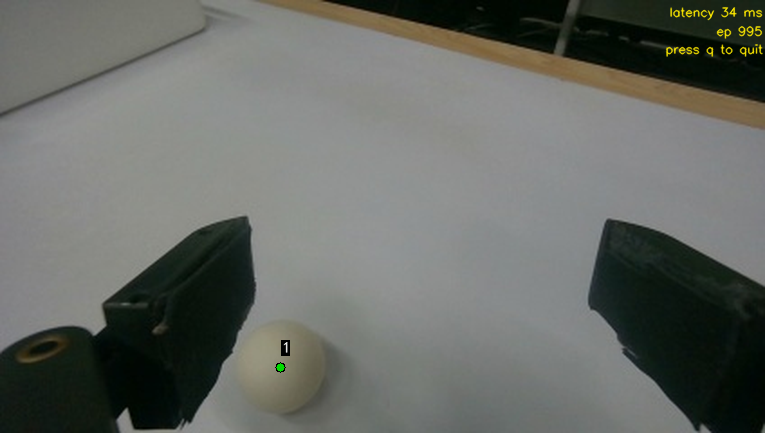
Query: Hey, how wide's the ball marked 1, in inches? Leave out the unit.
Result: 1.6
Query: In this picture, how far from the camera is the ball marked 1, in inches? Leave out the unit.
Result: 6.6
